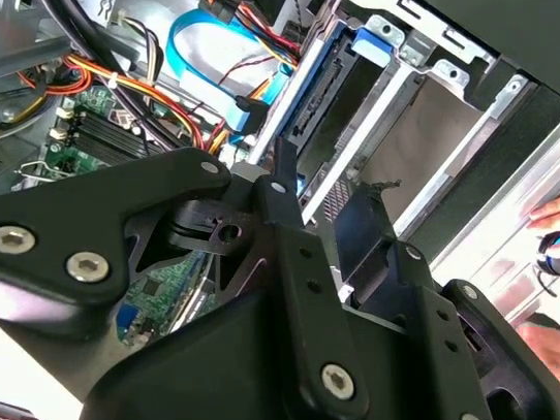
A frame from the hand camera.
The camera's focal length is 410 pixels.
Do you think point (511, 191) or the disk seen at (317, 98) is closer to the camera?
The disk seen at (317, 98) is closer.

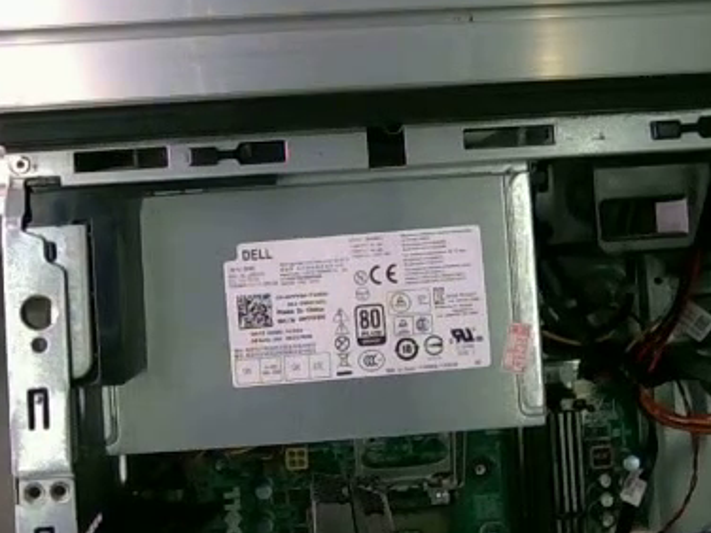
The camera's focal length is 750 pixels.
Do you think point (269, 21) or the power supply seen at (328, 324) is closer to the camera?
The power supply seen at (328, 324) is closer.

